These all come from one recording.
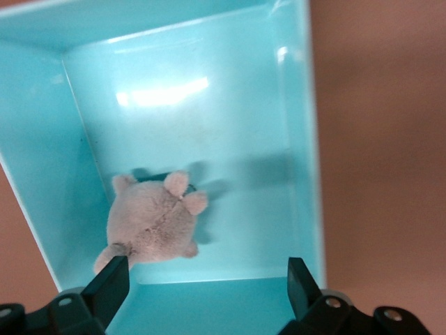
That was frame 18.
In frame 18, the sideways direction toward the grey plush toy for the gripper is left.
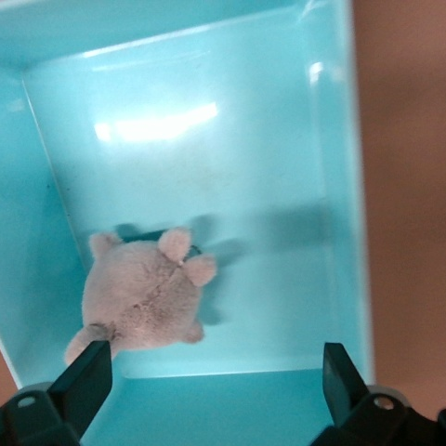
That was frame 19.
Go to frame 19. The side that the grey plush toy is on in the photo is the left.
